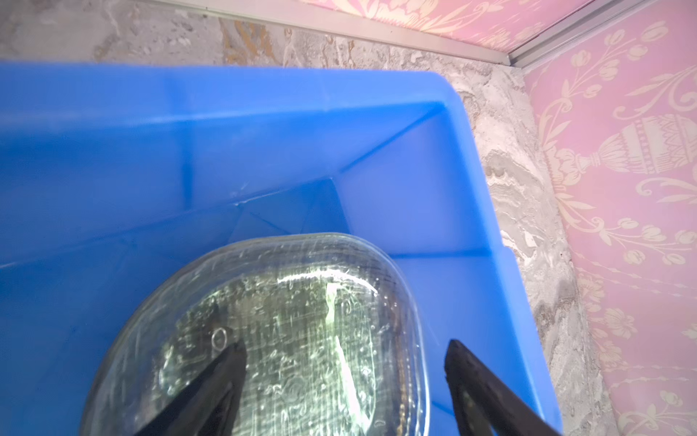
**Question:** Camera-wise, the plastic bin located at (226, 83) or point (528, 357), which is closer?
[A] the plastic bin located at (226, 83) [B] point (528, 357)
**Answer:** A

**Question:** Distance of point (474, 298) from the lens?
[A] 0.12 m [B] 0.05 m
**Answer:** A

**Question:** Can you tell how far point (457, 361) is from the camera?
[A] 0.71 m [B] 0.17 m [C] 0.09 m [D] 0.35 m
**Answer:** C

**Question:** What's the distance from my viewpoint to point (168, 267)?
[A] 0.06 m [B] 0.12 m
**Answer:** B

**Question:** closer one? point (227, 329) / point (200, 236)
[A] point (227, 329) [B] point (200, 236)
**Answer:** A

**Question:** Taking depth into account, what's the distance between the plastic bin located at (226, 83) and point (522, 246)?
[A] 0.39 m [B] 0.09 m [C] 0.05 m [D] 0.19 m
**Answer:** A

